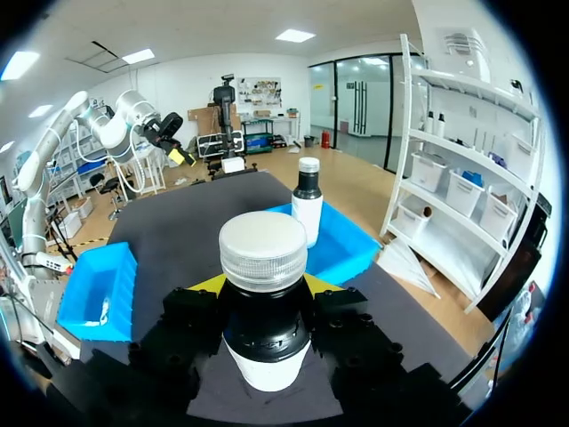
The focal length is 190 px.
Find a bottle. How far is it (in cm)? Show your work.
Pixel: (307, 195)
Edge pixels: (292, 202), (322, 202)
Size in pixels = 322 - 292 = 30 px
Actual size ~ 6.1 cm
Distance = focal length * actual size / size in pixels = 190 * 6.1 / 30 = 38.6 cm
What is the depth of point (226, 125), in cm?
240.1
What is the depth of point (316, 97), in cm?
439.4
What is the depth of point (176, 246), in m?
0.437
